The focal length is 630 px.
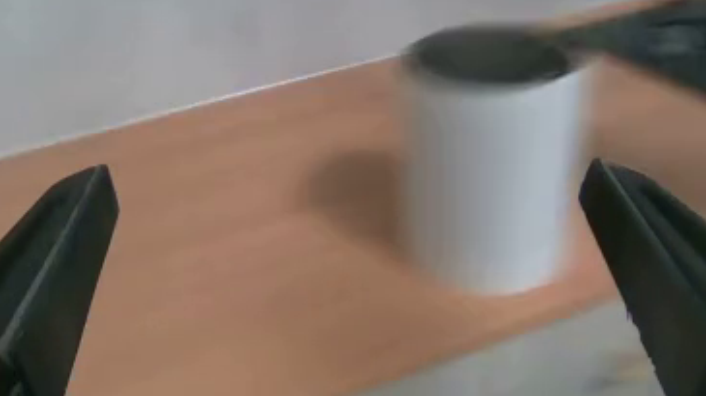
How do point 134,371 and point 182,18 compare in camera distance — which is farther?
point 182,18

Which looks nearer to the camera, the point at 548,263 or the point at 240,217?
the point at 548,263

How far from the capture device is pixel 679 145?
78.2 centimetres

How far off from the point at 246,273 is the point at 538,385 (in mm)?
319

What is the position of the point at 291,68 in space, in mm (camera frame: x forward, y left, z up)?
(1004, 101, 206)

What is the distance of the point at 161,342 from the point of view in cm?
55.5

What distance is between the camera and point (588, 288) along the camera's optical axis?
23.17 inches

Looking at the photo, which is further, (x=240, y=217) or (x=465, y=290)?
(x=240, y=217)

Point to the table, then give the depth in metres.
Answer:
[173, 242], 0.682 metres

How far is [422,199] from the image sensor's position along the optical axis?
1.752 feet

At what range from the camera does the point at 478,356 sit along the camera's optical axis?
559mm

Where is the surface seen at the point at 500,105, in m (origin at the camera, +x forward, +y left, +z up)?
(0.469, -0.106, 0.067)

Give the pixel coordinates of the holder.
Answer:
(492, 172)

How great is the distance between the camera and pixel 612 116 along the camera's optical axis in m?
0.853

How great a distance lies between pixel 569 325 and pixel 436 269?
14.8cm

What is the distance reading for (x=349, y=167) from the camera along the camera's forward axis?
30.93 inches

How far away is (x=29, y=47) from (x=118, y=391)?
0.537 meters

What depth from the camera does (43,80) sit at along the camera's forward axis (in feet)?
2.790

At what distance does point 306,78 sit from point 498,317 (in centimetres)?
58.9
